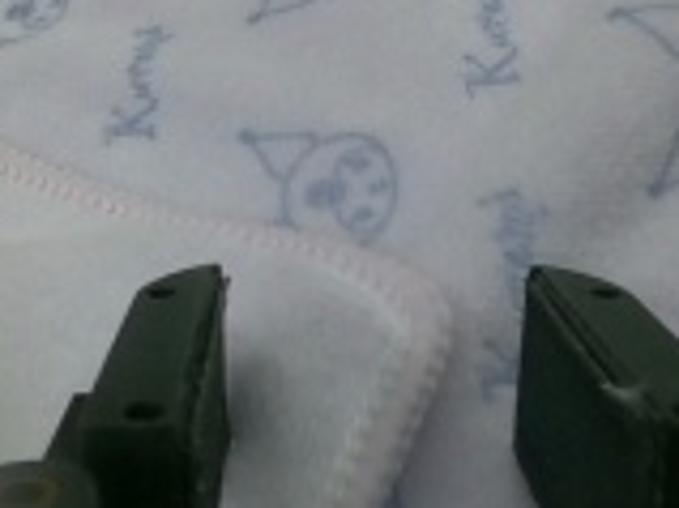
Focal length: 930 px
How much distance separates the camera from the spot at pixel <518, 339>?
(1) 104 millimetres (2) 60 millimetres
1

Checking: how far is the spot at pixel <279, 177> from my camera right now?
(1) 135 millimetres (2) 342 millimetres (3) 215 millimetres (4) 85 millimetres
1

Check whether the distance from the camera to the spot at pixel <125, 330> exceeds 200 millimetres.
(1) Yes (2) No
2

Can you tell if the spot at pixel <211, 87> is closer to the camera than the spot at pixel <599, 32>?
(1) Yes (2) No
2

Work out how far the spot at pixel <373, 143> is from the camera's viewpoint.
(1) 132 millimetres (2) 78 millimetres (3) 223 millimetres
1

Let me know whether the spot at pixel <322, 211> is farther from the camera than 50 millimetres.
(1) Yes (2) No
1

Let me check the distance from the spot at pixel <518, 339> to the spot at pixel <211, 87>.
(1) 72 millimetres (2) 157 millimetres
1

